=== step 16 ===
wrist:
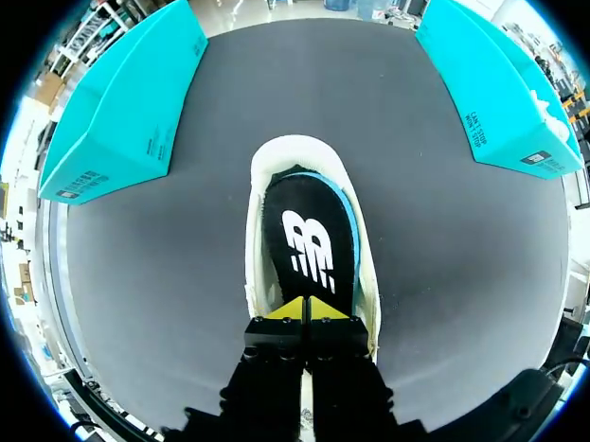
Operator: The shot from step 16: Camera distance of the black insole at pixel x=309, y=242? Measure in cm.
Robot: Looks like 11.0 cm.
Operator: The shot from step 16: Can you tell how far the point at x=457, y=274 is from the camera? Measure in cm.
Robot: Maybe 17.5 cm.
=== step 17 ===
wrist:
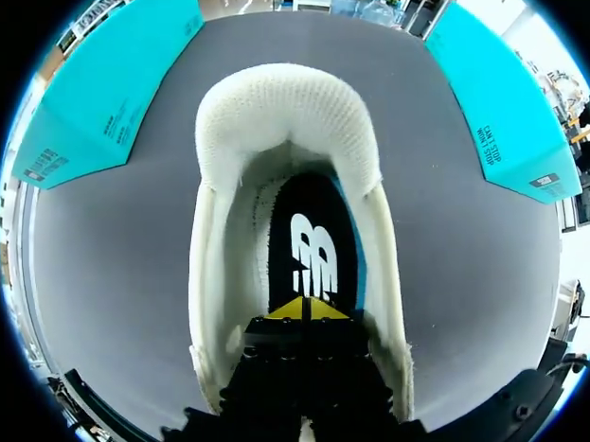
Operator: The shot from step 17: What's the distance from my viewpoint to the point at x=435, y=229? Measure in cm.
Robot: Around 14.8 cm.
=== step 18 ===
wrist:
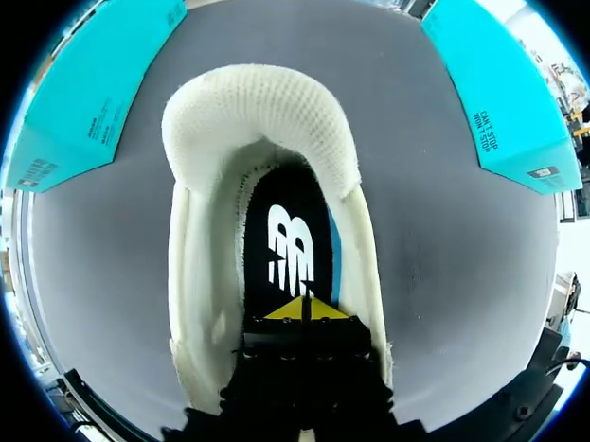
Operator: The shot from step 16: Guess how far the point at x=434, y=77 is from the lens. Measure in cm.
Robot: The point at x=434, y=77 sits about 19.8 cm away.
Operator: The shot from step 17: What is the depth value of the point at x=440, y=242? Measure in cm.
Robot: The depth is 14.6 cm.
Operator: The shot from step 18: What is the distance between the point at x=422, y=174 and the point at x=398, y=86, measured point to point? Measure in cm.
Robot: Best guess: 10.4 cm.
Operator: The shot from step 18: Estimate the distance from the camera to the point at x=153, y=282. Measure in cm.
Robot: Its depth is about 13.9 cm.
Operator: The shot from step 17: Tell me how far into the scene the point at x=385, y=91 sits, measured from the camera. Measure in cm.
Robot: 17.1 cm or so.
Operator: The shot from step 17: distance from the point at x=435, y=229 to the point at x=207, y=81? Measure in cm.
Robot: That's roughly 28.4 cm.
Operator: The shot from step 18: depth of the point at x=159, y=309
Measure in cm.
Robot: It's 13.7 cm away.
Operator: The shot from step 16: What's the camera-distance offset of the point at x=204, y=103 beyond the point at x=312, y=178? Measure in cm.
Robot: It's 12.9 cm farther away.
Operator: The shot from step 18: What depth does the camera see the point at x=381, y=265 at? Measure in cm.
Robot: About 14.5 cm.
